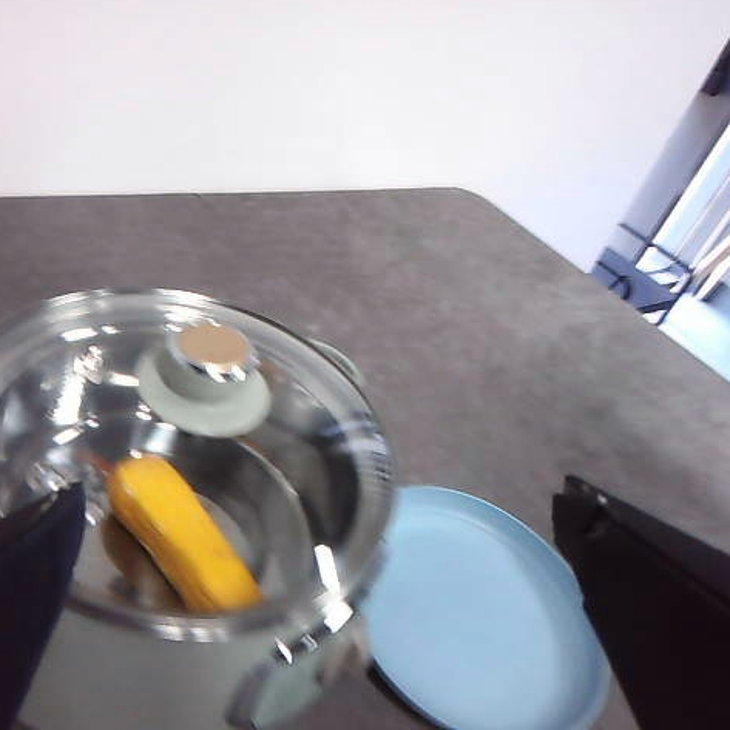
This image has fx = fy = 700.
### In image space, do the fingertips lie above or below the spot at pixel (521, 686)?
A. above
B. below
A

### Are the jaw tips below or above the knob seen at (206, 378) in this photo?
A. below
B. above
A

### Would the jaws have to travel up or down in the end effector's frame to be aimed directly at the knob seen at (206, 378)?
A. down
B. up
A

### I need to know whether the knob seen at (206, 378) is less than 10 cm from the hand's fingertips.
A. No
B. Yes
A

